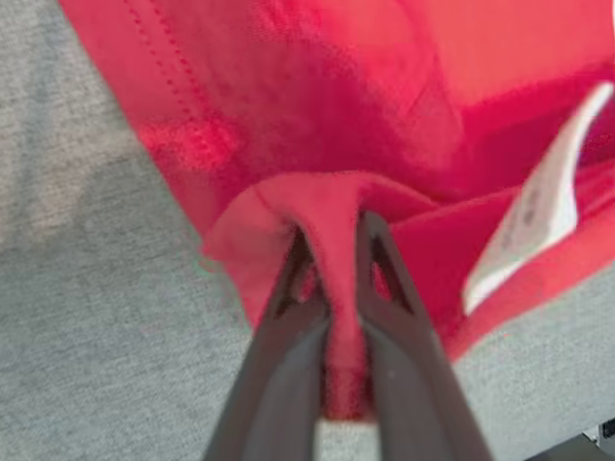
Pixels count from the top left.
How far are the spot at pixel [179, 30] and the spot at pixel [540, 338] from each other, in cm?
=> 15.5 cm
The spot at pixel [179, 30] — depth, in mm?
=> 116 mm
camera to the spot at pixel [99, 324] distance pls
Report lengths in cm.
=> 14.6 cm
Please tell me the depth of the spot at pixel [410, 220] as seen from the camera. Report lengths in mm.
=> 136 mm
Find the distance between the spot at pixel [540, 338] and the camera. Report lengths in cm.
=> 19.4 cm
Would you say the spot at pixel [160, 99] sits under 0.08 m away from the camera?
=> no
